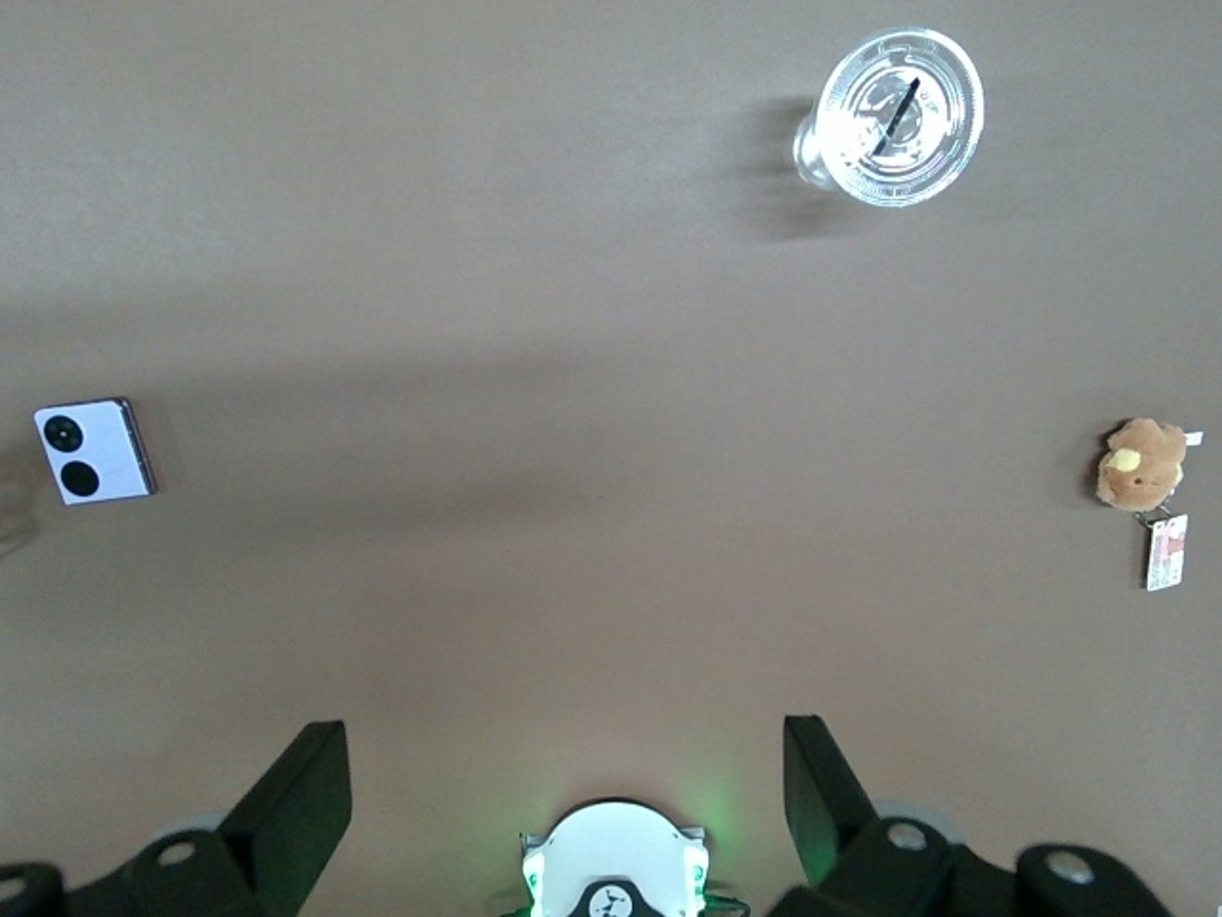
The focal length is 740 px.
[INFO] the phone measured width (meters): 0.080
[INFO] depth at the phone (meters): 0.612
